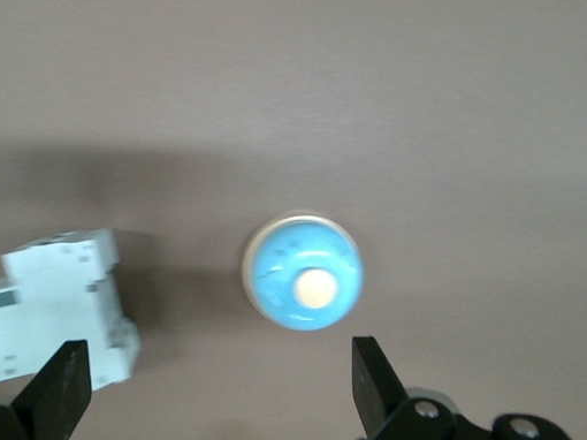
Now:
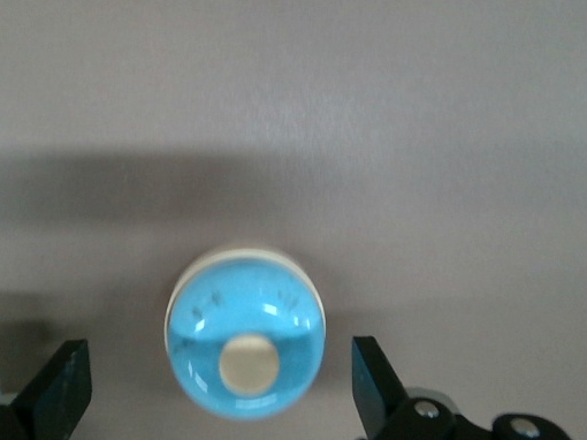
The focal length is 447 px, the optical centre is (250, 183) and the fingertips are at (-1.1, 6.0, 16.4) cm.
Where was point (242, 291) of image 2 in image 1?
[310, 241]
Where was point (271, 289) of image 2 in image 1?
[329, 242]
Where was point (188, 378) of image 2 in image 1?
[266, 297]
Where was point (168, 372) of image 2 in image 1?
[241, 299]
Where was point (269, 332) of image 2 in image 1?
[329, 268]
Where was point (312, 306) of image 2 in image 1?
[356, 257]
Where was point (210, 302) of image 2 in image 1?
[288, 246]
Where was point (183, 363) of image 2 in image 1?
[265, 286]
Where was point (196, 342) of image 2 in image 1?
[277, 271]
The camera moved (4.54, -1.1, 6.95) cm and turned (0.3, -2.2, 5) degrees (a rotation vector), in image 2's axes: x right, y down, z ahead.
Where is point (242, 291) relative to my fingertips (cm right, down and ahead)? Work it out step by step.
Same point in image 1: (310, 241)
Lens distortion: small
Corrected for the turn = (310, 241) rotated by (-0.3, 2.2, -5) degrees = (333, 238)
Shift in x = 333 − 242 = 91 px
Pixels from centre = 333 − 250 = 83 px
Depth = (focal length × move right − pixels from centre × move ahead) ÷ shift = (447 × 4.54 − 83 × 6.95) ÷ 91 = (2029.38 − 576.85) ÷ 91 = 1452.53 ÷ 91 = 16.0 cm
Right of the camera = (x − centre x) × depth ÷ focal length = (242 − 250) × 16.0 ÷ 447 = -0.3 cm
Down from the camera = (y − centre y) × depth ÷ focal length = (291 − 183) × 16.0 ÷ 447 = 3.9 cm
From the fingertips = (right, down, depth) − fingertips = (-0.3, 3.9, 16.0) − (-1.1, 6.0, 16.4) = (0.8, -2.1, -0.4) cm
Between the fingers? no
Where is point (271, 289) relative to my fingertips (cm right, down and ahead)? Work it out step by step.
Same point in image 1: (329, 242)
Lens distortion: small
Corrected for the turn = (329, 242) rotated by (-0.3, 2.2, -5) degrees = (352, 237)
Shift in x = 352 − 271 = 81 px
Pixels from centre = 352 − 250 = 102 px
Depth = (focal length × move right − pixels from centre × move ahead) ÷ shift = (447 × 4.54 − 102 × 6.95) ÷ 81 = (2029.38 − 708.9) ÷ 81 = 1320.48 ÷ 81 = 16.3 cm
Right of the camera = (x − centre x) × depth ÷ focal length = (271 − 250) × 16.3 ÷ 447 = 0.8 cm
Down from the camera = (y − centre y) × depth ÷ focal length = (289 − 183) × 16.3 ÷ 447 = 3.9 cm
From the fingertips = (right, down, depth) − fingertips = (0.8, 3.9, 16.3) − (-1.1, 6.0, 16.4) = (1.9, -2.1, -0.1) cm
Between the fingers? no
